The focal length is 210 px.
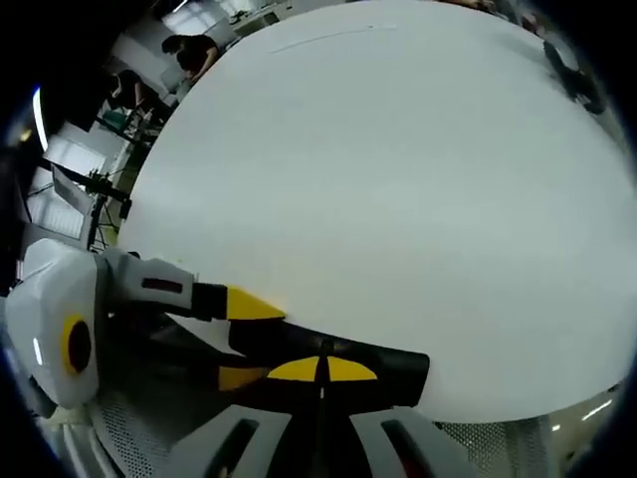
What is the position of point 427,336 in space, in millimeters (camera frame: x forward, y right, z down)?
(119, 71, 53)

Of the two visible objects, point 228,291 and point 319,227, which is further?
point 319,227

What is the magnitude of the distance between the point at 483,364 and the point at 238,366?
0.174 metres

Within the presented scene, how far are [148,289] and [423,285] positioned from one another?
0.571 feet

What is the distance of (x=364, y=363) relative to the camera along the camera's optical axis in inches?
4.71

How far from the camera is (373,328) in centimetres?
13.4

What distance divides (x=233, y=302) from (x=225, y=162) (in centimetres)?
19.9

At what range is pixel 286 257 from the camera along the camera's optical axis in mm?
170

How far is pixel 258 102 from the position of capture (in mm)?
247

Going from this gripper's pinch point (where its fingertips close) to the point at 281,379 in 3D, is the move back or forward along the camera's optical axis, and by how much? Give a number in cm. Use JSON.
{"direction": "back", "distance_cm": 5.3}

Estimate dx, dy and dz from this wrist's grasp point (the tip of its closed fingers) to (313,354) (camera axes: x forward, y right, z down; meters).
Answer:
(0.006, -0.016, 0.011)

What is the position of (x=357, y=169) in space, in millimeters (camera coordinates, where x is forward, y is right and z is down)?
(162, 31, -72)

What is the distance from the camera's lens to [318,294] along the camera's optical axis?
0.153 meters

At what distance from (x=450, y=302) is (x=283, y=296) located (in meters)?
0.124

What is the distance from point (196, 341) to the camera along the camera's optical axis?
18.8 centimetres

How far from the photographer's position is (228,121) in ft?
0.869

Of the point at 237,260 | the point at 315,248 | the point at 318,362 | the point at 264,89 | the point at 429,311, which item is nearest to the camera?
the point at 318,362

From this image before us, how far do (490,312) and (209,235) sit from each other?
0.891 ft

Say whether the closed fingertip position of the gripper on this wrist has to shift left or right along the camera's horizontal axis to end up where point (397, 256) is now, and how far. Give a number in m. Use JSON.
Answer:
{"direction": "right", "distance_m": 0.042}

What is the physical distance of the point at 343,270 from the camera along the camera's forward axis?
150mm

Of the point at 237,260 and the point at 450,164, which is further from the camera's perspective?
the point at 237,260

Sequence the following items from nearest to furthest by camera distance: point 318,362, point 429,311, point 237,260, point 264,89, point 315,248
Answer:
1. point 318,362
2. point 429,311
3. point 315,248
4. point 237,260
5. point 264,89

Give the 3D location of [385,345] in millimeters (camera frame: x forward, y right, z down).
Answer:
(128, 44, 60)

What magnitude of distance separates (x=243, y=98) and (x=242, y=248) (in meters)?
0.289

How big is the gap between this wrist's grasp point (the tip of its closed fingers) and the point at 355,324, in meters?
0.019

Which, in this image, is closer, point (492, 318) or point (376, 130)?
point (492, 318)

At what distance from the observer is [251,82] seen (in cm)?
28.3
